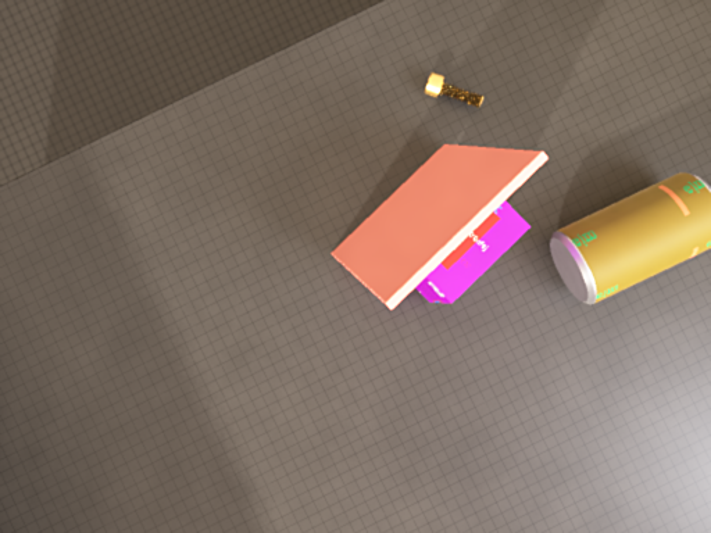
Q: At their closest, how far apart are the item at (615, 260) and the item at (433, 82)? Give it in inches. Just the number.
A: 4.9
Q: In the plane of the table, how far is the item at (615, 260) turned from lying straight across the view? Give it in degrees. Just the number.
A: 25
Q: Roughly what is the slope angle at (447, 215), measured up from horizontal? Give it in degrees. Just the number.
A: 71
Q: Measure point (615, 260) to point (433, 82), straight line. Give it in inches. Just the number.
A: 8.3
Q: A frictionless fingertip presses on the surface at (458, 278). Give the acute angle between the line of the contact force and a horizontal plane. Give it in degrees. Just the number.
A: 90
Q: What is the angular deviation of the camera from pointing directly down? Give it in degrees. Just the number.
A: 3
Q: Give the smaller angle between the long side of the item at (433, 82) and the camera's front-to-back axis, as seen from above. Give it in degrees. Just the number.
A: 66
